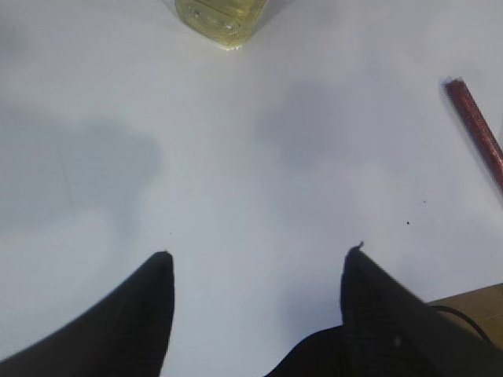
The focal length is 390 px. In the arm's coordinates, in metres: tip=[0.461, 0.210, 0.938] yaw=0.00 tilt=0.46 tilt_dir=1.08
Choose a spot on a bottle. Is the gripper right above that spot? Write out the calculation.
Bottle: pixel (228, 21)
Spot straight below the gripper: (202, 224)
Error right in the picture ≈ 0.012 m
Error up in the picture ≈ 0.141 m
Picture right, in the arm's axes = (cos(yaw), sin(yaw)) = (cos(0.00), sin(0.00)) = (1.000, 0.000)
Picture up, in the arm's axes = (-sin(yaw), cos(yaw)) = (0.000, 1.000)
Move = error right * picture right + error up * picture up = 0.012 * (1.000, 0.000) + 0.141 * (0.000, 1.000) = (0.012, 0.141) m
New position = tip + move = (0.461, 0.210) + (0.012, 0.141) = (0.473, 0.351) m
Distance to move = sqrt(0.012^2 + 0.141^2) = 0.142 m
Lined up (within 0.02 m)? 0.142 >= 0.02, so no
